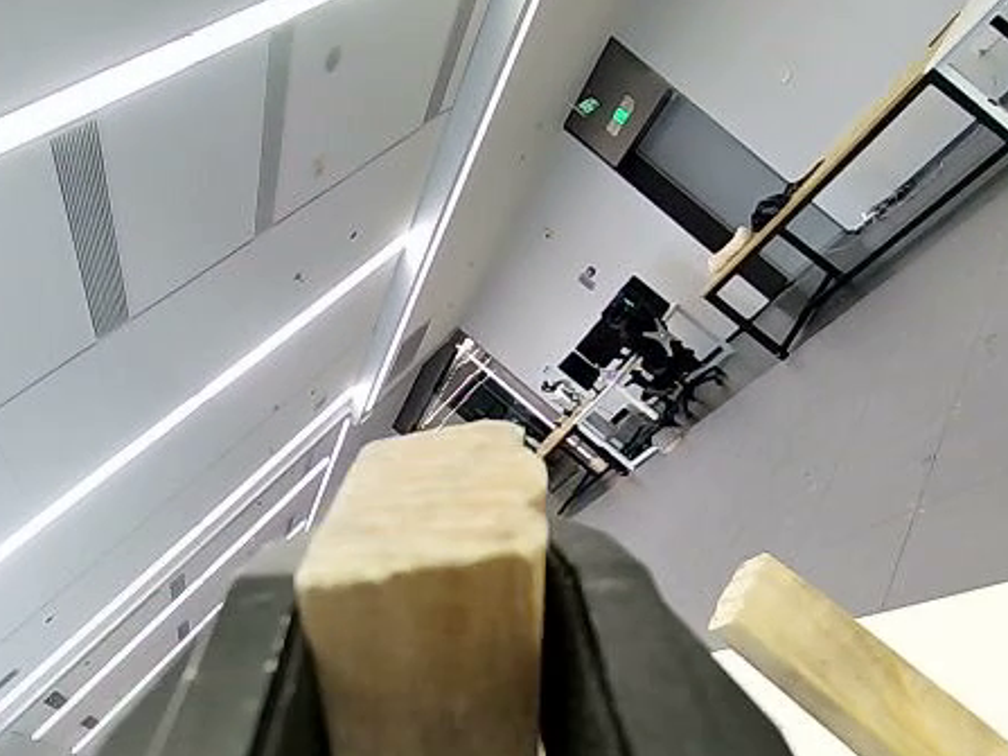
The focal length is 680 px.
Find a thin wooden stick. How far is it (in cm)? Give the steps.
Position in the image: (420, 574)
Edge pixels: (321, 683), (537, 683)
Size in pixels = 537 − 321 = 216 px
Real size ≈ 2.4 cm
Distance = focal length × real size ÷ size in pixels = 680 × 2.4 ÷ 216 = 7.6 cm
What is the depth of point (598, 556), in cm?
8.0
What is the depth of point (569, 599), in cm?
7.5
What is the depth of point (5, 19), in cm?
164.5
